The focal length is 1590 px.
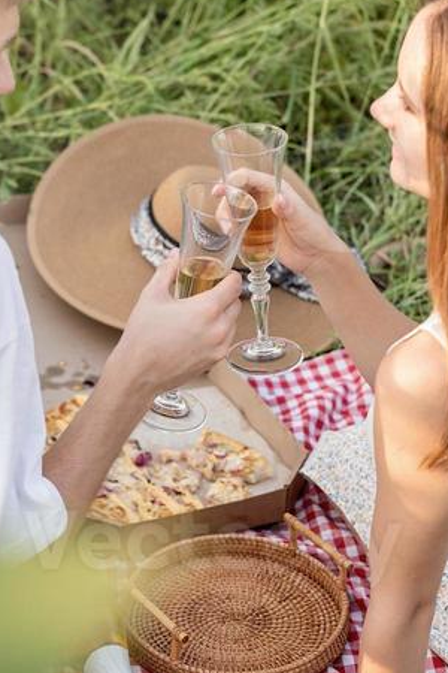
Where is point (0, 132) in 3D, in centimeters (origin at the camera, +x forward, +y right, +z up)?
(382, -54, 49)

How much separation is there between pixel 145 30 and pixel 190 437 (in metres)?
1.63

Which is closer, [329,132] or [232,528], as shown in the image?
[232,528]

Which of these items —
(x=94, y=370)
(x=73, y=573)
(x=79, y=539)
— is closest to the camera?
(x=73, y=573)

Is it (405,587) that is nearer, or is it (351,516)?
(405,587)

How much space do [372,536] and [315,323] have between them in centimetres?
123

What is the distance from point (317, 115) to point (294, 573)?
1.62m

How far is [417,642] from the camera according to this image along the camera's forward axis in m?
2.02

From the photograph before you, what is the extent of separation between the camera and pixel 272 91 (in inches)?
153

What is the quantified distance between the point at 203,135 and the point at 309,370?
2.09ft

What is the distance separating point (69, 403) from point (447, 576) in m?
0.81

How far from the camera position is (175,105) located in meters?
3.85

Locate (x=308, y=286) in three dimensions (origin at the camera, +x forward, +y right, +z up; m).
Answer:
(3.25, 0.17, 0.10)

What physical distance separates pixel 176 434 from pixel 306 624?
0.45 m

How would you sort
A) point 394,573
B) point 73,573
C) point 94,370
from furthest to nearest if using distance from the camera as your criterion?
point 94,370
point 394,573
point 73,573

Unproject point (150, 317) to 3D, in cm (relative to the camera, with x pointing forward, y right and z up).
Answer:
(207, -10, 2)

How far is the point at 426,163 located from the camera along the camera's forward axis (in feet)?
6.39

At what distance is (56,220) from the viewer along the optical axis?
132 inches

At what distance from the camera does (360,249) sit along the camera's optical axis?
11.7 feet

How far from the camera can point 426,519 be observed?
195 centimetres

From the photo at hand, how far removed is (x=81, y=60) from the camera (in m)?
4.16

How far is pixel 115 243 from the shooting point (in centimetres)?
334

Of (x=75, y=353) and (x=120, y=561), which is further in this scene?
(x=75, y=353)
